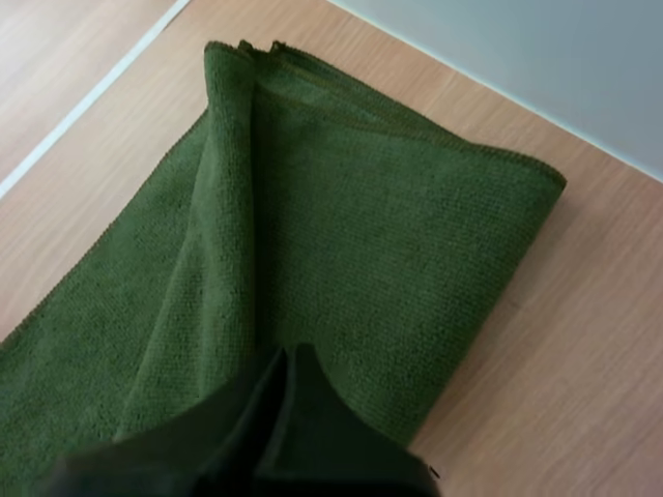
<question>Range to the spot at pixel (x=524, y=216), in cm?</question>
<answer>Depth: 15.1 centimeters.</answer>
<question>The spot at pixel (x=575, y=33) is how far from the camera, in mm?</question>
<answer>The camera is 177 millimeters from the spot at pixel (x=575, y=33).</answer>
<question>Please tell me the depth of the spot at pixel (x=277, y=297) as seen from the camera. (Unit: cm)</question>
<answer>About 17.9 centimeters from the camera.</answer>
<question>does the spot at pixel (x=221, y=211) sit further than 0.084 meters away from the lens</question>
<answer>Yes</answer>
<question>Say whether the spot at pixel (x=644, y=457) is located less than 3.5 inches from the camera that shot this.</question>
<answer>No</answer>
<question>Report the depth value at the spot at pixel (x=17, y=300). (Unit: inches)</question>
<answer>Maybe 9.8 inches.</answer>
